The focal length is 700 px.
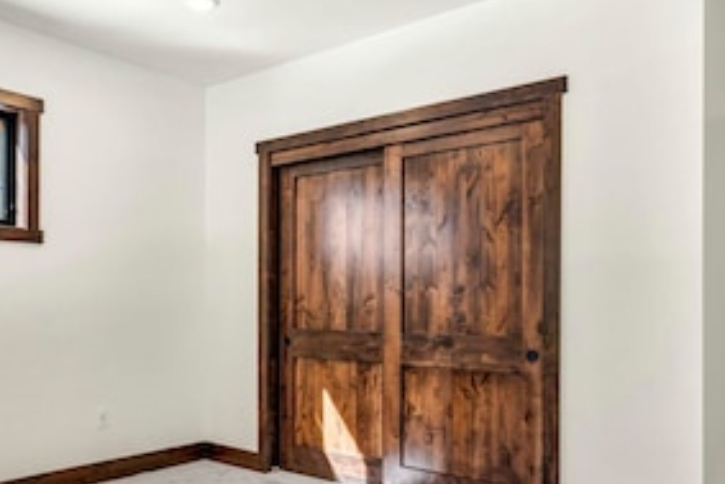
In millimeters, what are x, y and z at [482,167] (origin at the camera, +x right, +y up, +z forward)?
(581, 361, 3887)

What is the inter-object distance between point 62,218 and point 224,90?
62.0 inches

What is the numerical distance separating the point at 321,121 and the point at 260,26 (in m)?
0.70

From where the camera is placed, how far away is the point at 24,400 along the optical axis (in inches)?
142

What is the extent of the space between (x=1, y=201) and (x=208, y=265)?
1.54 metres

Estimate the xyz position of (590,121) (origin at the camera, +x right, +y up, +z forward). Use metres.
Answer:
(1.00, 0.52, 3.55)

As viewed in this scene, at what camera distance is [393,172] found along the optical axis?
4.17m

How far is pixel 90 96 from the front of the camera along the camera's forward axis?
4220 mm

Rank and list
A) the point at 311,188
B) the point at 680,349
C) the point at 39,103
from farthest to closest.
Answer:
the point at 311,188
the point at 39,103
the point at 680,349

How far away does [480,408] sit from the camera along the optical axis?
377 centimetres

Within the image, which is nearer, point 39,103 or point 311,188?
point 39,103

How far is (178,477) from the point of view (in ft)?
13.7

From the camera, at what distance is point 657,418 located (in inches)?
128

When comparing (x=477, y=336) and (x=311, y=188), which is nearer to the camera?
(x=477, y=336)

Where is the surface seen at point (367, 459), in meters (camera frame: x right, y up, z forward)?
(0.01, -1.32, 4.18)

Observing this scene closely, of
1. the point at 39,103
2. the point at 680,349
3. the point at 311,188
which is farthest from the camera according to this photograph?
the point at 311,188

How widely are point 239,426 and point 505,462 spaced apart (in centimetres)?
184

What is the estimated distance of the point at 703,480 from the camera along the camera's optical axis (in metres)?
3.12

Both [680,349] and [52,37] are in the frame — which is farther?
[52,37]

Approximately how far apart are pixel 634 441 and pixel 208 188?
3112 millimetres

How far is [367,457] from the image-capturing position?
4.18m

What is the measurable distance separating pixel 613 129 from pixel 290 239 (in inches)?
79.4

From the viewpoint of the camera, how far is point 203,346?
483cm
